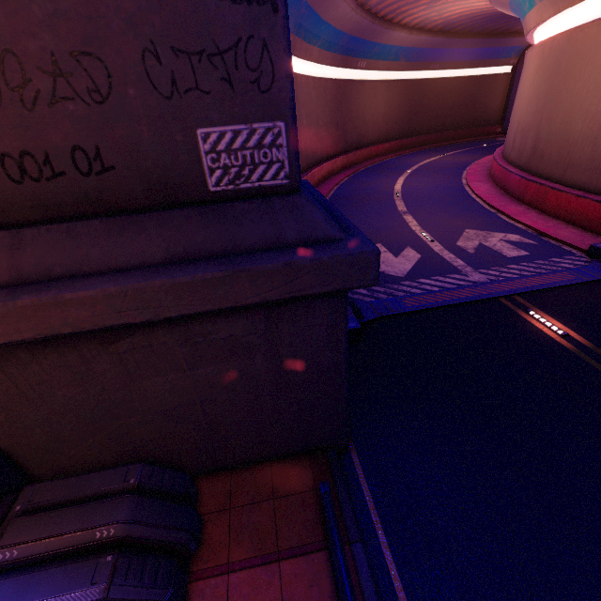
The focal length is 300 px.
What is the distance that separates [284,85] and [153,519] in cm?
511

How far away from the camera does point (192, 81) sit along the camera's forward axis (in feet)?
9.28

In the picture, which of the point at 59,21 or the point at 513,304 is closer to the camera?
the point at 59,21

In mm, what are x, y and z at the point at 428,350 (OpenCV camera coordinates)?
(3301, 1294, 7738)

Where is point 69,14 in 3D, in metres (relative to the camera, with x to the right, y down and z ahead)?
(-1.91, -2.35, 2.47)

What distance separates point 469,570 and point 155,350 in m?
5.13

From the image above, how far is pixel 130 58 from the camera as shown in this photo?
105 inches

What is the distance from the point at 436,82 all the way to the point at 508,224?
3522cm

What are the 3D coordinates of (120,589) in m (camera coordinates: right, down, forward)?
(-1.90, 3.05, 3.18)

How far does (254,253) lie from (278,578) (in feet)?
14.2

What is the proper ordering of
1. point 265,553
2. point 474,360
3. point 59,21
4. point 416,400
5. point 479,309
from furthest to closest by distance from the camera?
point 479,309 > point 474,360 > point 416,400 > point 265,553 > point 59,21

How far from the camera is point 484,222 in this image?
50.0 feet

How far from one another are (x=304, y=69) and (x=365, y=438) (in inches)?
1026

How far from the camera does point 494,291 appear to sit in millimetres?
9664

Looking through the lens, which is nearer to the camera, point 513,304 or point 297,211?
point 297,211

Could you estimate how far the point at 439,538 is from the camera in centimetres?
441

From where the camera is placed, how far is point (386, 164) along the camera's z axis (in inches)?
1254

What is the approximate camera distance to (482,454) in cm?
540

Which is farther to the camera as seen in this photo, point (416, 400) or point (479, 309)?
point (479, 309)

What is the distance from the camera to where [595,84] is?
1271 centimetres

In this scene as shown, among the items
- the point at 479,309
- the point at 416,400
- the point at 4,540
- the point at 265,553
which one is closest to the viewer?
the point at 4,540

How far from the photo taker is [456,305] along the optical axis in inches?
366

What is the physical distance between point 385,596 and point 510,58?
191ft
